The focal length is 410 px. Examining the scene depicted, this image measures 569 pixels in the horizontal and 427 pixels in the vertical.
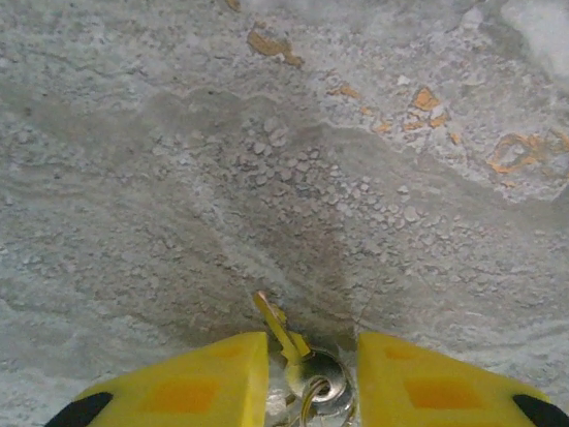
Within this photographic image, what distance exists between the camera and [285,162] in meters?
0.087

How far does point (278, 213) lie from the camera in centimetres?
8.9

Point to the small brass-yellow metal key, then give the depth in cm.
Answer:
(277, 324), 9.2 cm

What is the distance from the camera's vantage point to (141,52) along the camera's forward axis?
0.266 ft

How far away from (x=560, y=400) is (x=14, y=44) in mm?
151

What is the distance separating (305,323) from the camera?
95 mm

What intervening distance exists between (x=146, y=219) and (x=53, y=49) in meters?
0.038

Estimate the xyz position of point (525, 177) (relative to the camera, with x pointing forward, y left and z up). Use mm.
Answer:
(90, -55, 8)

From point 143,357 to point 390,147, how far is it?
0.074 m

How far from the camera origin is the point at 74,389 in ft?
0.316

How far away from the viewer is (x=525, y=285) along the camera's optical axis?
0.314ft

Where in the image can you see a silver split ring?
(324,410)

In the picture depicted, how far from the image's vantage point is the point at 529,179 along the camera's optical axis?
0.295ft

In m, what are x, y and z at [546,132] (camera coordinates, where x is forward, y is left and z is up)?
(0.088, -0.059, 0.018)

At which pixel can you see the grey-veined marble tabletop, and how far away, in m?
(281,109), 0.085 m

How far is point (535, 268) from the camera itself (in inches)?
3.73
